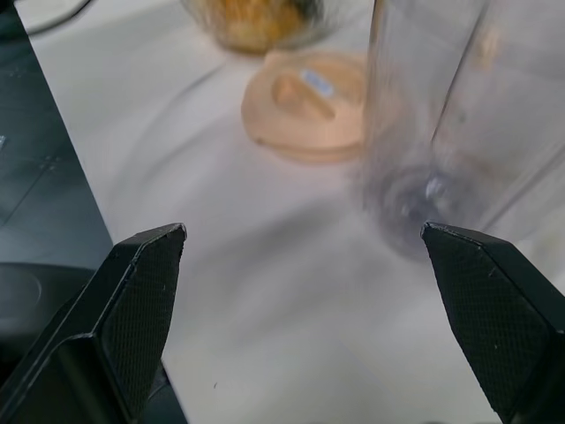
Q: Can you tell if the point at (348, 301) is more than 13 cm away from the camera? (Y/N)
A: Y.
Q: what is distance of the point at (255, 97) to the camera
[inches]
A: The distance between the lens and the point at (255, 97) is 11.8 in.
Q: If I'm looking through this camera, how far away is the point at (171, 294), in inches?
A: The z-distance from the camera to the point at (171, 294) is 3.5 in.
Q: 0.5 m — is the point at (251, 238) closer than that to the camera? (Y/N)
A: Y.
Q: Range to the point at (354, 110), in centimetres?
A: Relative to the camera, the point at (354, 110) sits at a depth of 28.8 cm.
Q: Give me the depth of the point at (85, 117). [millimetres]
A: Looking through the camera, the point at (85, 117) is about 332 mm away.
